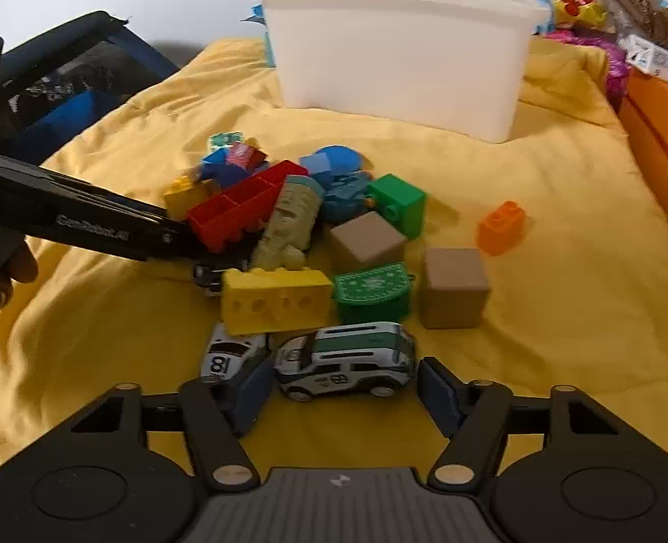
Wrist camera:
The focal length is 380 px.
For this image, determine the depth of point <141, 292>. (in meters) Leave out the unit.
0.205

Which of point <361, 465> and point <41, 288> is at the greater distance from the camera?
point <41, 288>

Measure how far point <316, 112> and point <575, 20> are from each other. (in meters) Leave out the unit.
0.427

Compared with point <316, 112>, is point <316, 19> farther from the camera?
No.

